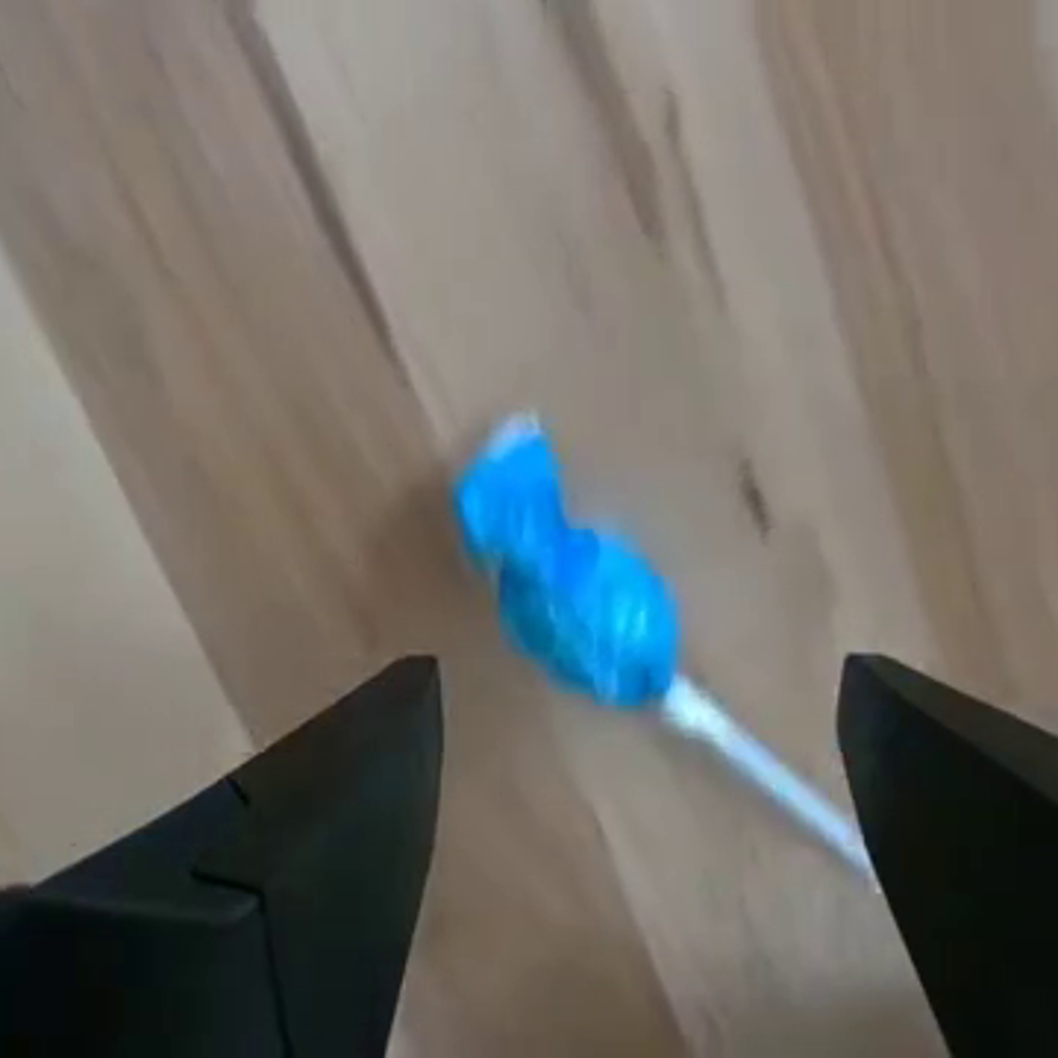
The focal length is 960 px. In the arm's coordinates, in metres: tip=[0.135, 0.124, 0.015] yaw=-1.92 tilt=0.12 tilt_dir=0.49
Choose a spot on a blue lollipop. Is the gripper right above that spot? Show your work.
Blue lollipop: pixel (571, 589)
Going straight down, the gripper lands at: (657, 653)
Offset right in the picture ≈ -0.011 m
Offset up in the picture ≈ 0.008 m
Picture right, in the arm's axes = (cos(yaw), sin(yaw)) = (cos(-1.92), sin(-1.92)) = (-0.342, -0.940)
Picture up, in the arm's axes = (-sin(yaw), cos(yaw)) = (0.940, -0.342)
Move = offset right × picture right + offset up × picture up = -0.011 × (-0.342, -0.940) + 0.008 × (0.940, -0.342) = (0.011, 0.008) m
Target = tip + move = (0.135, 0.124) + (0.011, 0.008) = (0.146, 0.132) m
Length of the move = √(0.011² + 0.008²) = 0.014 m
Lined up (within 0.02 m)? 0.014 < 0.02, so yes
